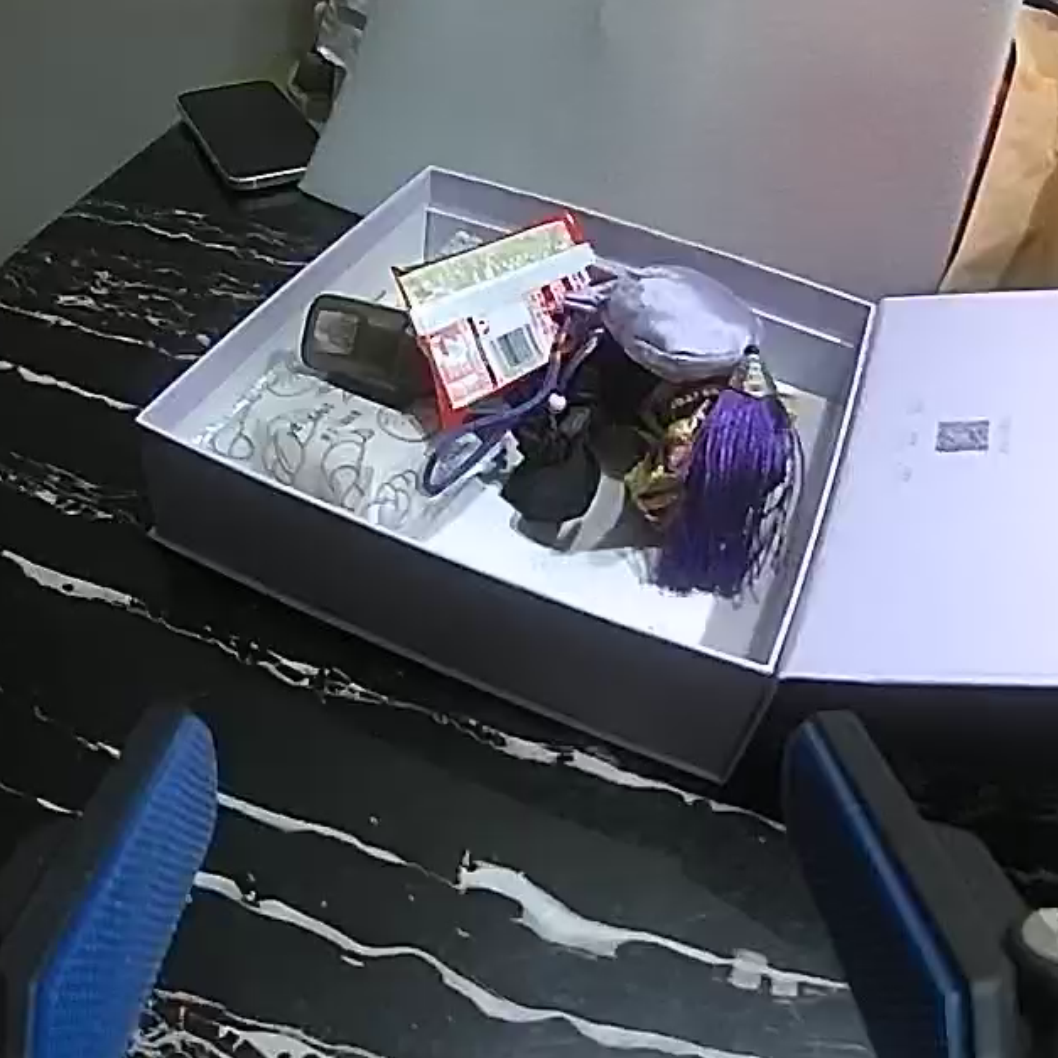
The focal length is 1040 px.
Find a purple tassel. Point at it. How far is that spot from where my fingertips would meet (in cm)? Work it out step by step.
Where the fingertips would meet: at (505, 733), depth ≈ 12.9 cm
Purple tassel: at (738, 496), depth ≈ 36.5 cm
Ahead = object depth - fingertip depth = 36.5 - 12.9 = 23.6 cm
Right of the fingertips ≈ 8.6 cm
Down from the fingertips ≈ -1.9 cm
Straight-line distance = √(ahead² + right² + down²) = √(23.6² + 8.6² + (-1.9)²) = 25.2 cm
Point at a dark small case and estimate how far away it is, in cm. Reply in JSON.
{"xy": [360, 346], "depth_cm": 37.9}
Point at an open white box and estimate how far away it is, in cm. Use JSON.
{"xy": [471, 633], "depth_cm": 32.5}
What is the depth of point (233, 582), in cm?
36.6
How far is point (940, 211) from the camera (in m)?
0.411
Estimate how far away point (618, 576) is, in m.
0.381
